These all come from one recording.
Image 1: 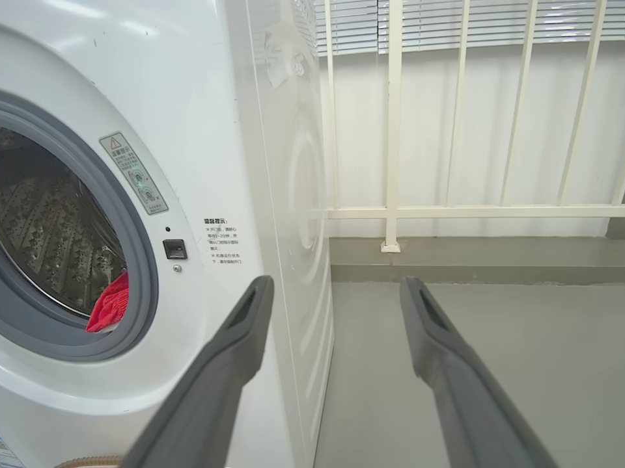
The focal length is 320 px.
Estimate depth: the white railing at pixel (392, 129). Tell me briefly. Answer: About 1.11 m.
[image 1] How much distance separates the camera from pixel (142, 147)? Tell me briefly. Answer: Close to 0.31 m.
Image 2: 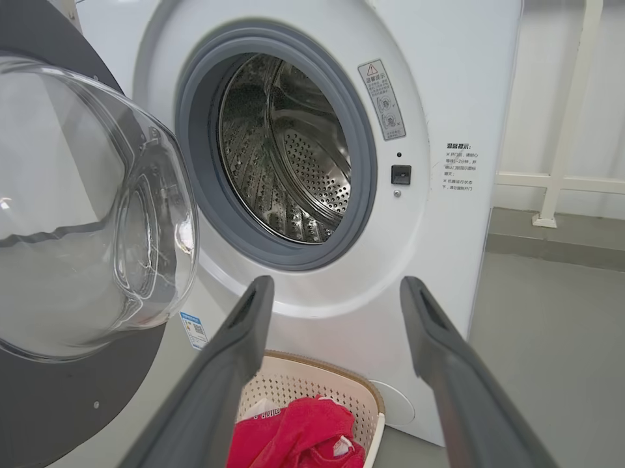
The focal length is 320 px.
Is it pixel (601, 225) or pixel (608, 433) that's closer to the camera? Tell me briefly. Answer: Should be pixel (608, 433).
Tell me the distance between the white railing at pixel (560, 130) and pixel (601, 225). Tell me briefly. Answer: 0.39 m
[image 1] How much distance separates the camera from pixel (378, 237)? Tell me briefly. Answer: About 1.39 m.
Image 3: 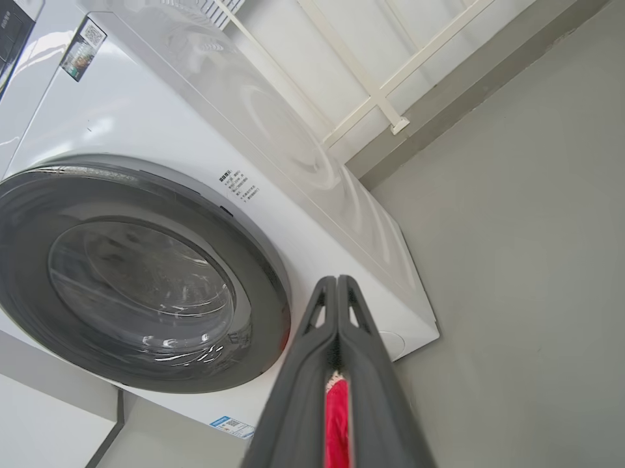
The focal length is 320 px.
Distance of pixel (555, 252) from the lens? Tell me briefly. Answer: Estimated at 0.56 m.
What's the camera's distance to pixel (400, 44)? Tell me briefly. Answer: It's 1.25 m away.
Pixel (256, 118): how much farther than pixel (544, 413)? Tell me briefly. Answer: About 0.15 m further away.
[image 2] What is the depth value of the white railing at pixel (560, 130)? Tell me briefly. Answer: It's roughly 1.00 m from the lens.
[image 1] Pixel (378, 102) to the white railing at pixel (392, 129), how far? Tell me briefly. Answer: Best guess: 0.15 m.
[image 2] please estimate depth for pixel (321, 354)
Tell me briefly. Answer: Maybe 0.54 m.
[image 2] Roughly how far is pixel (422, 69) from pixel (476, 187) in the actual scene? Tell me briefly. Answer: Best guess: 0.13 m.
